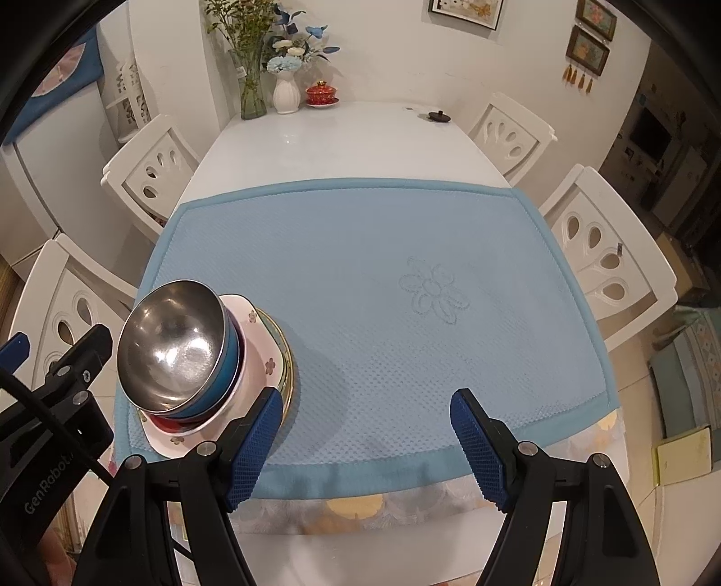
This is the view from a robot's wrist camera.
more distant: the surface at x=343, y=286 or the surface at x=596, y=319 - the surface at x=596, y=319
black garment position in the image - no black garment in view
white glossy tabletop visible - yes
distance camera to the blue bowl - 8 in
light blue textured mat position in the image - x=360, y=252
